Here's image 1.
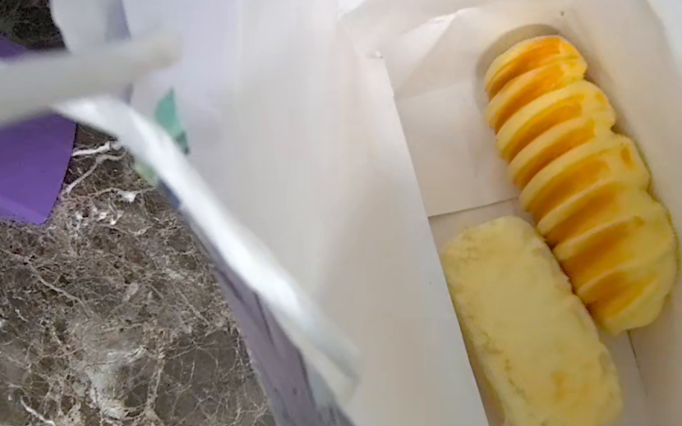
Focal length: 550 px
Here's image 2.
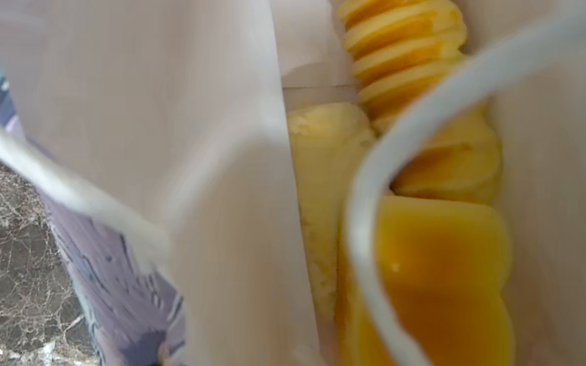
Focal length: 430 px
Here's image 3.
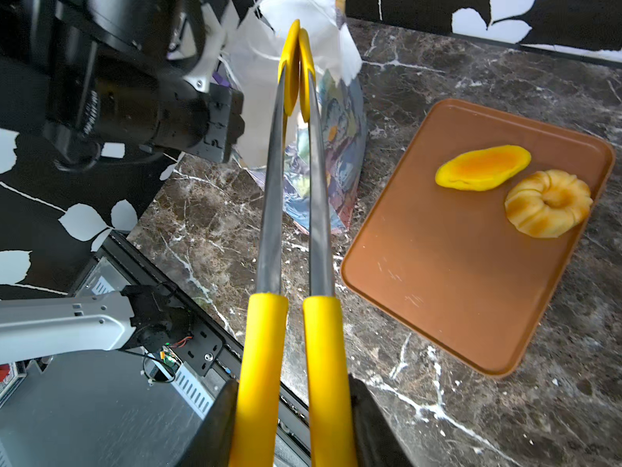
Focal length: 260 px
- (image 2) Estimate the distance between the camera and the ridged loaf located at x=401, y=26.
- 6.5 inches.
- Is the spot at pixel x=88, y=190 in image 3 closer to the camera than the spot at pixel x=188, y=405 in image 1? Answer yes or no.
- No.
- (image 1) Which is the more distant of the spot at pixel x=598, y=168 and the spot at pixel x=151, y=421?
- The spot at pixel x=151, y=421.
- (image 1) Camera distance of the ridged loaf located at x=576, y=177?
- 10.2 inches.
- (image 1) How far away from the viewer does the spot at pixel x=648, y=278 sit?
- 9.5 inches.
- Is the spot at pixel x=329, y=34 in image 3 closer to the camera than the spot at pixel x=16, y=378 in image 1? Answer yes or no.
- Yes.
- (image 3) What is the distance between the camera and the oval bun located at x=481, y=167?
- 16.8 inches.
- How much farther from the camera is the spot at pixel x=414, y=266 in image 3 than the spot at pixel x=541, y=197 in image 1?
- 6.8 inches.
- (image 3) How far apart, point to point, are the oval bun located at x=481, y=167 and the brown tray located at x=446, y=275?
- 6.4 inches.
